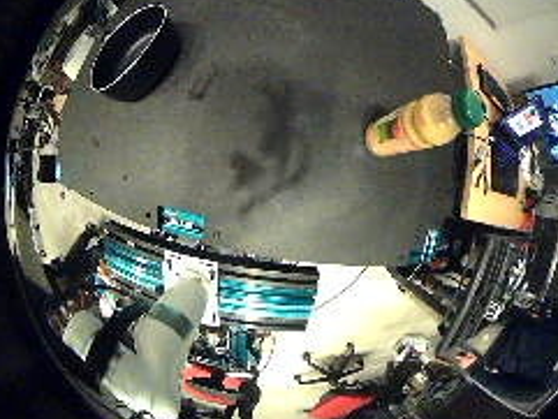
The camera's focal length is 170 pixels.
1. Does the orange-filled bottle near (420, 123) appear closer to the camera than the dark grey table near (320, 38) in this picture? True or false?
true
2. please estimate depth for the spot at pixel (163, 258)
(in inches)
15.8 inches from the camera.
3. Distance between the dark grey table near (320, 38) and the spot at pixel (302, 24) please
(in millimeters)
~56 millimeters
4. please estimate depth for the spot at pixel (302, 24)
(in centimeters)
Roughly 24.9 centimeters from the viewpoint.
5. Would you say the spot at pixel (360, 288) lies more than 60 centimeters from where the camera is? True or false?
true
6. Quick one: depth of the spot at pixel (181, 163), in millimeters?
That's 286 millimeters.
